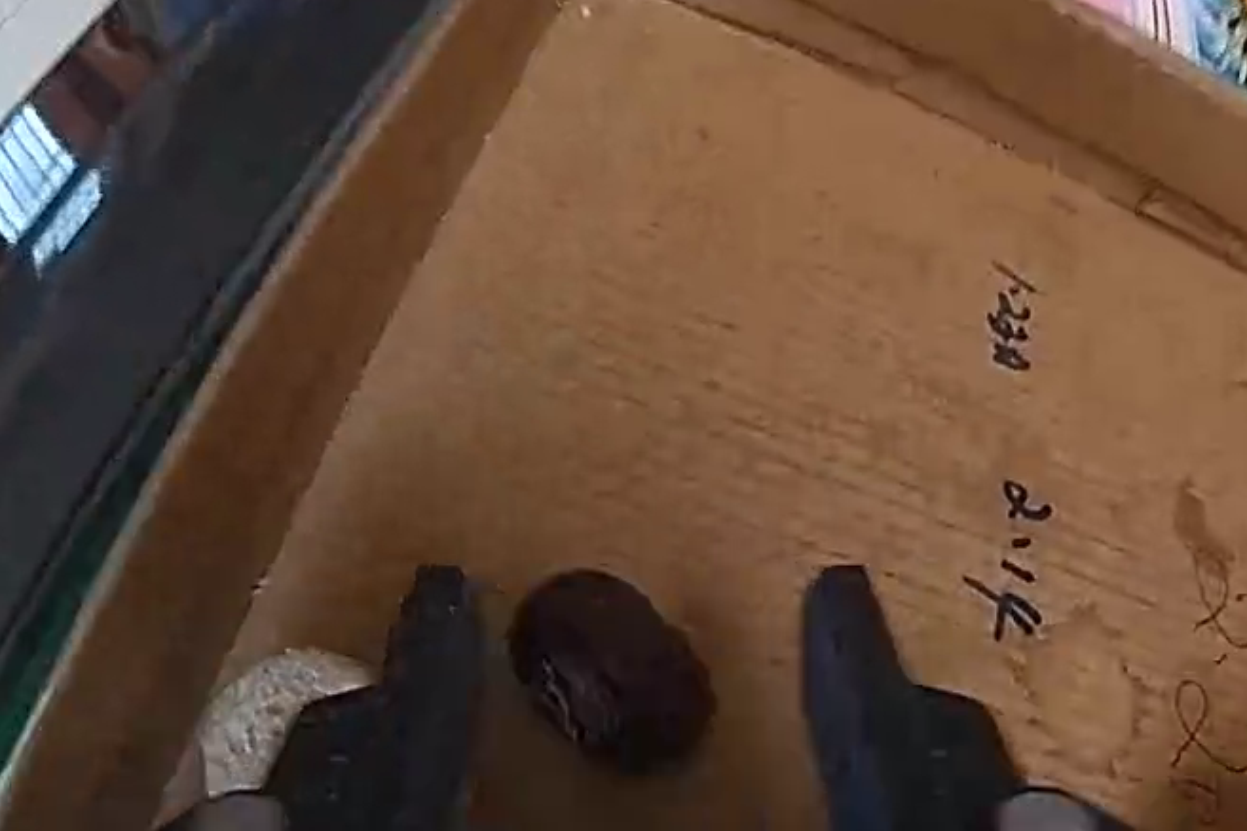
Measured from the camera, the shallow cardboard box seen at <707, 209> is 20.0 centimetres away.
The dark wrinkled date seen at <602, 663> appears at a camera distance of 13.9 centimetres.
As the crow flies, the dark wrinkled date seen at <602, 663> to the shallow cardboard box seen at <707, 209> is 8.7 centimetres.
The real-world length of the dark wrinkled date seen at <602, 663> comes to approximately 2.9 centimetres.
